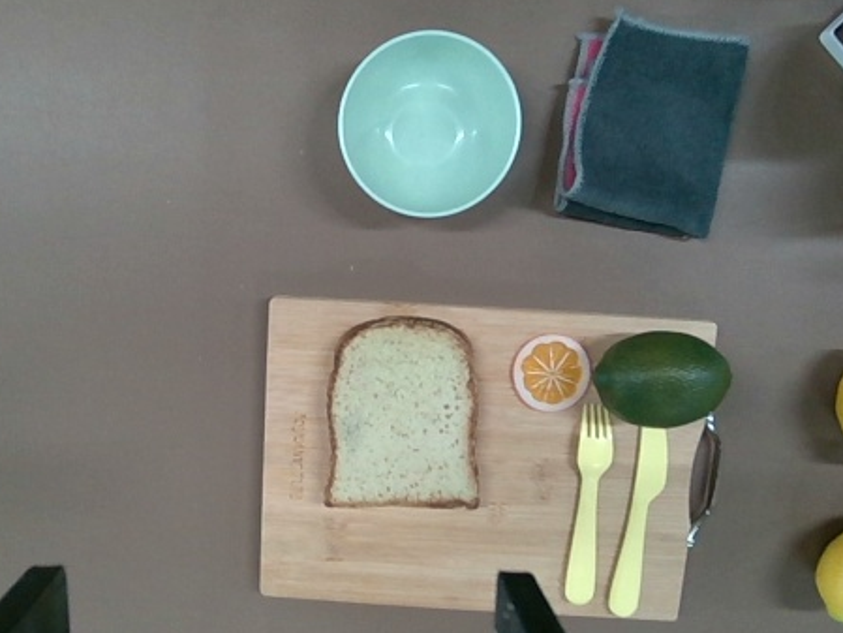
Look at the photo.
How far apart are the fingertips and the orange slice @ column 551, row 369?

40.5 cm.

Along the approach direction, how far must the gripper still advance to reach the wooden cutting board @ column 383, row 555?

38.4 cm.

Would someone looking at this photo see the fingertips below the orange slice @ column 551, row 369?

Yes.

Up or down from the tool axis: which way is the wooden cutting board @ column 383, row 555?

Down.

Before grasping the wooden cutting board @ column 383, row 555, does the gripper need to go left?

No.

